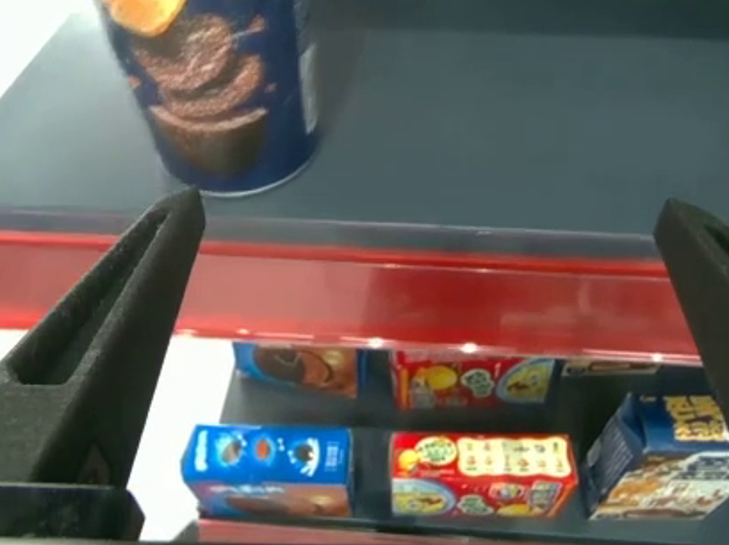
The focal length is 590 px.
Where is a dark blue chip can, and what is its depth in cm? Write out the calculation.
Position in the image: (221, 72)
Opposite edges: (120, 60), (299, 44)
Apparent span = √((299 - 120)² + (60 - 44)²) = 180 px
Physical span ≈ 5.7 cm
Depth = focal length · physical span / apparent span = 590 · 5.7 / 180 = 18.7 cm
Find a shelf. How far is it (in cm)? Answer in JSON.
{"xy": [562, 116], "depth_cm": 24.4}
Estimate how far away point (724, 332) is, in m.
0.10
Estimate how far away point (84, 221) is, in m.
0.21
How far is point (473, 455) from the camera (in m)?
0.47
